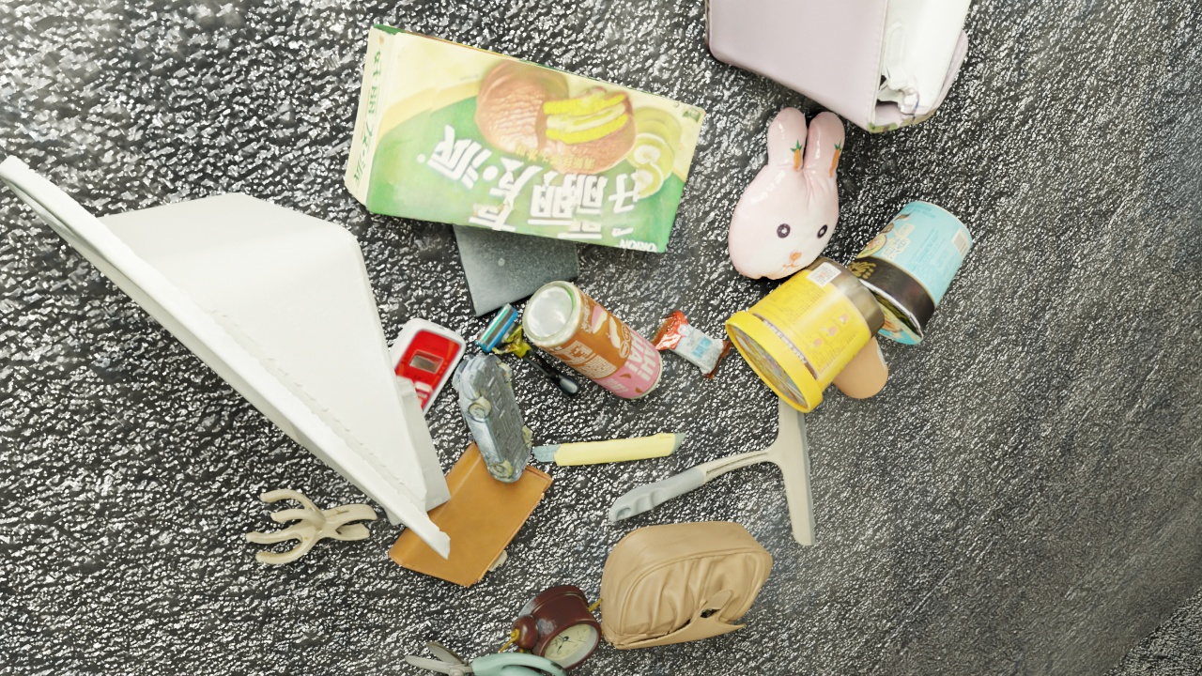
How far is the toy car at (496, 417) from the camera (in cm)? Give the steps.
Endpoints: (474, 356), (514, 481)
Actual span ≈ 11.2 cm
Apparent span = √((514 − 474)² + (481 − 356)²) = 131 px
Focal length ≈ 860 px
Depth = focal length × actual span / apparent span = 860 × 11.2 / 131 = 73.5 cm
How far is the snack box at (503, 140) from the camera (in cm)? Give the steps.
Endpoints: (357, 113), (684, 188)
Actual span ≈ 23.7 cm
Apparent span = √((684 − 357)² + (188 − 113)²) = 335 px
Depth = focal length × actual span / apparent span = 860 × 23.7 / 335 = 60.8 cm
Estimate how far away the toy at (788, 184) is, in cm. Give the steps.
Endpoints: (829, 111), (760, 278)
Actual span ≈ 16.6 cm
Apparent span = √((829 − 760)² + (278 − 111)²) = 181 px
Depth = focal length × actual span / apparent span = 860 × 16.6 / 181 = 78.9 cm
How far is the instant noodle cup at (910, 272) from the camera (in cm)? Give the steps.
Endpoints: (945, 209), (878, 335)
Actual span ≈ 14.8 cm
Apparent span = √((945 − 878)² + (335 − 209)²) = 143 px
Depth = focal length × actual span / apparent span = 860 × 14.8 / 143 = 89.0 cm
